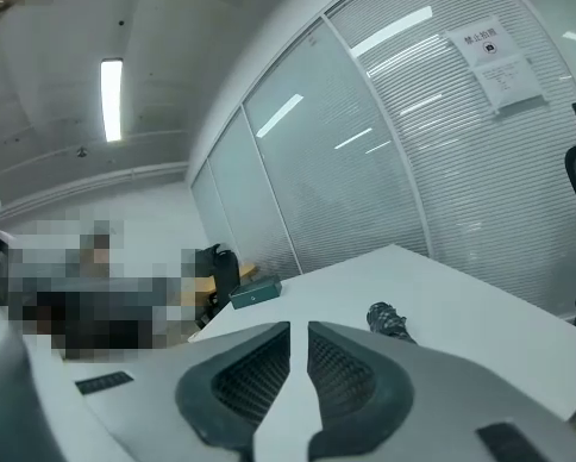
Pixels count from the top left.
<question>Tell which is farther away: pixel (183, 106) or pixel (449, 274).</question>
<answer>pixel (183, 106)</answer>
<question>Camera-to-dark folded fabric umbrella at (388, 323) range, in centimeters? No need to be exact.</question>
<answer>30</answer>
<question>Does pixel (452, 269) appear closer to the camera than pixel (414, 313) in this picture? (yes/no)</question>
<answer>no</answer>
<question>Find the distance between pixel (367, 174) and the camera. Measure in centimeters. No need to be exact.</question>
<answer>95</answer>
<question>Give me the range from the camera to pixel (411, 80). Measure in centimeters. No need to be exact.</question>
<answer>61</answer>
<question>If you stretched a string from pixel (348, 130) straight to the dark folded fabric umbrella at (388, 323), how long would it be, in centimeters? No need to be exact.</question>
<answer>102</answer>
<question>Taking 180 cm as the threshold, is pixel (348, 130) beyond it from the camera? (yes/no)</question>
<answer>no</answer>
